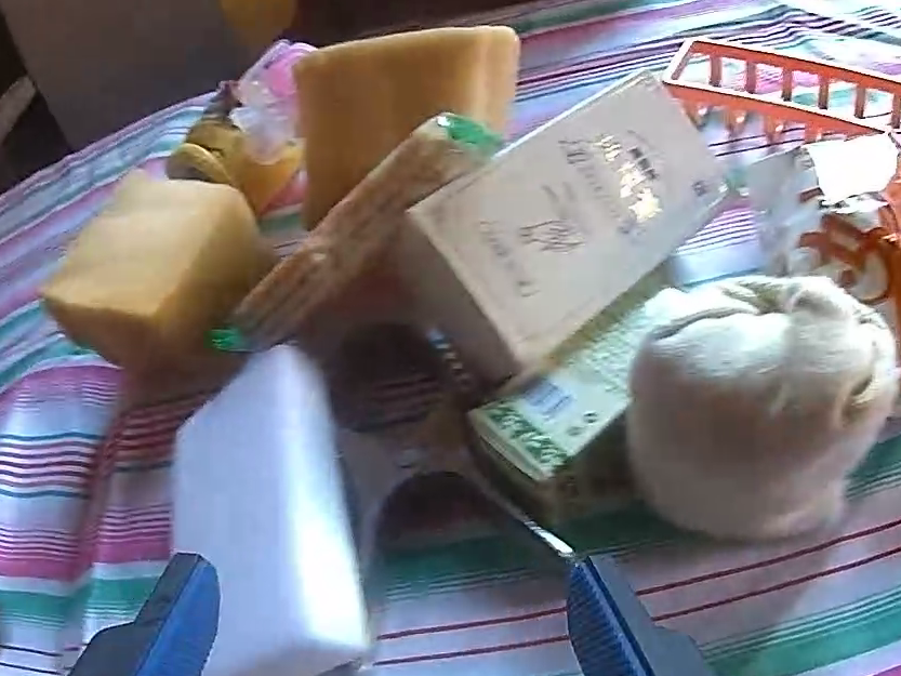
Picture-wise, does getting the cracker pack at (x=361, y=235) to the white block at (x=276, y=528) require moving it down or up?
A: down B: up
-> A
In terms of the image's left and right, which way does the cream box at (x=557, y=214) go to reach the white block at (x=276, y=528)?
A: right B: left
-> B
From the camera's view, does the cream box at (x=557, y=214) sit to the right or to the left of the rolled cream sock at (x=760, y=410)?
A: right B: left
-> B
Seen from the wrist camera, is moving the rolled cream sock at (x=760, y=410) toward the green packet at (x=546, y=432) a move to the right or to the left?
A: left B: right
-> A
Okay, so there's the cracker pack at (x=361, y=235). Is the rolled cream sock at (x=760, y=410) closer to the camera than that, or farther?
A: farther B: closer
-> B
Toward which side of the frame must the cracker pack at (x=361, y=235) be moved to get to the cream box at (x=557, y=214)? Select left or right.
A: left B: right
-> B
